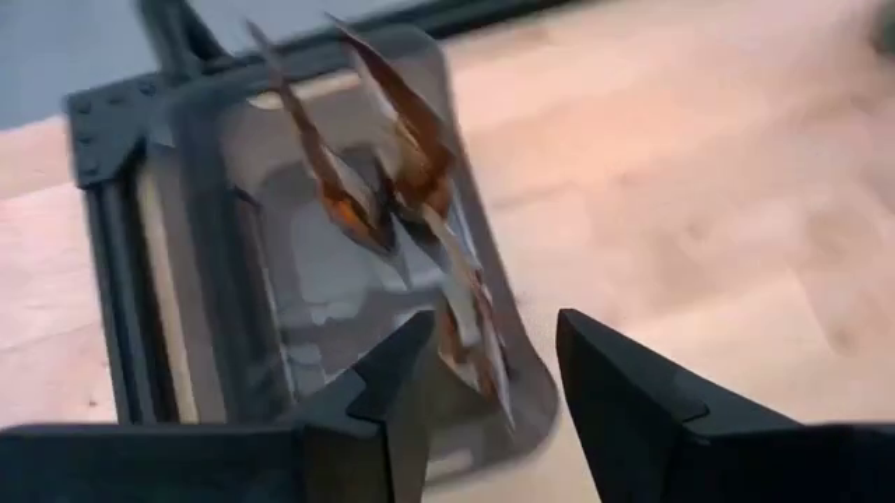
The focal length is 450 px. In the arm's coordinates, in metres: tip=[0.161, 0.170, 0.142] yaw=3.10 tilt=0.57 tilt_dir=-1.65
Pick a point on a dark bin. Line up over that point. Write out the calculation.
Dark bin: pixel (211, 266)
Where the gripper would land: (465, 349)
Offset right in the picture ≈ -0.142 m
Offset up in the picture ≈ 0.046 m
Picture right, in the arm's axes = (cos(yaw), sin(yaw)) = (cos(3.10), sin(3.10)) = (-0.999, 0.042)
Picture up, in the arm's axes = (-sin(yaw), cos(yaw)) = (-0.042, -0.999)
Move = offset right * picture right + offset up * picture up = -0.142 * (-0.999, 0.042) + 0.046 * (-0.042, -0.999) = (0.140, -0.052) m
Goal = tip + move = (0.161, 0.170) + (0.140, -0.052) = (0.301, 0.118) m
Distance to move = sqrt(0.140^2 + (-0.052)^2) = 0.149 m
Lined up before the move (within 0.02 m)? 0.149 >= 0.02, so no
